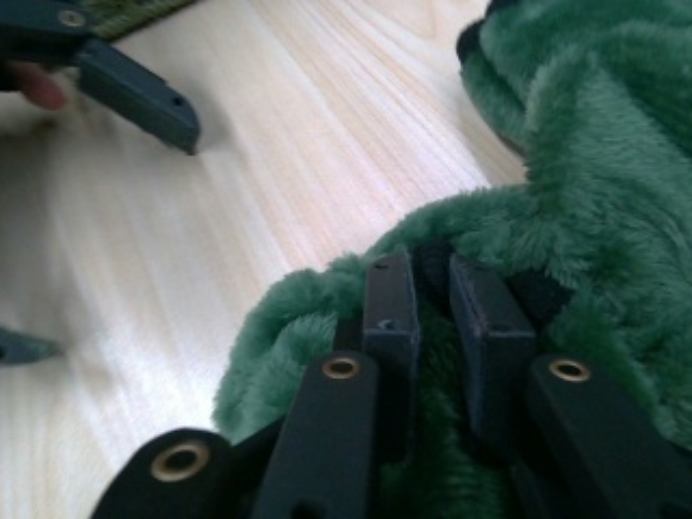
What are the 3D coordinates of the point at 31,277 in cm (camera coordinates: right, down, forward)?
(-10.9, 0.6, 17.1)

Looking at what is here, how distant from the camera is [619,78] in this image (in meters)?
0.092

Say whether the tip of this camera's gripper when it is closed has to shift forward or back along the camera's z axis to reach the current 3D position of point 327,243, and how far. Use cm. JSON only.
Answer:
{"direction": "forward", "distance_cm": 3.7}

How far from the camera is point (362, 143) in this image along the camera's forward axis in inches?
6.43

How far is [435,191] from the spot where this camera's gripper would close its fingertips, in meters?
0.048

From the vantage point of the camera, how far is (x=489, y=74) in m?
0.136

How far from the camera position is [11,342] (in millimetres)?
130

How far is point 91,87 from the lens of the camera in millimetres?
161

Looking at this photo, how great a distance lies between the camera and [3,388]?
153mm

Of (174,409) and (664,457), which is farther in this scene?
(174,409)

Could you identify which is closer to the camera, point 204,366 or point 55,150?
point 204,366

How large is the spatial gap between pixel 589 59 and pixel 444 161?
0.062 meters

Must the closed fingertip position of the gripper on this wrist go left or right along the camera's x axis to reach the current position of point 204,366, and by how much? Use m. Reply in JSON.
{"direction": "left", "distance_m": 0.058}

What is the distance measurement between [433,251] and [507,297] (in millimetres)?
23

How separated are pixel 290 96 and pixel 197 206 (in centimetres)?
5.5

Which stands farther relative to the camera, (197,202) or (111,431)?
(197,202)

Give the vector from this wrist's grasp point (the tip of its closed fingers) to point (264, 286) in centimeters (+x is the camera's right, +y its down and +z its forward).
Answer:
(-4.2, 0.2, 3.6)

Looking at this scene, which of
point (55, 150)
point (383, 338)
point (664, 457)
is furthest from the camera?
point (55, 150)

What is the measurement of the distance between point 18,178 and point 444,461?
0.657ft

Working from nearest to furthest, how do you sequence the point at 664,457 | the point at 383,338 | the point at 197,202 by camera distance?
the point at 664,457 < the point at 383,338 < the point at 197,202

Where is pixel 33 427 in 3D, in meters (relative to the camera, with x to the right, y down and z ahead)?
(-0.092, 0.049, 0.145)

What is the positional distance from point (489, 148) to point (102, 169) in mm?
145

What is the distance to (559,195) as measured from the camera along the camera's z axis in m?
0.092

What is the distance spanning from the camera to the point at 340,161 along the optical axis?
0.532 ft

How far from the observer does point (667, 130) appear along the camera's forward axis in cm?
8.8

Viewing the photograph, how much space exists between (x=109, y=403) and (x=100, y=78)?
10.1 cm

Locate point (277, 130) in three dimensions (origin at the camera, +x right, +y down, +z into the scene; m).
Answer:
(-0.025, -0.048, 0.176)
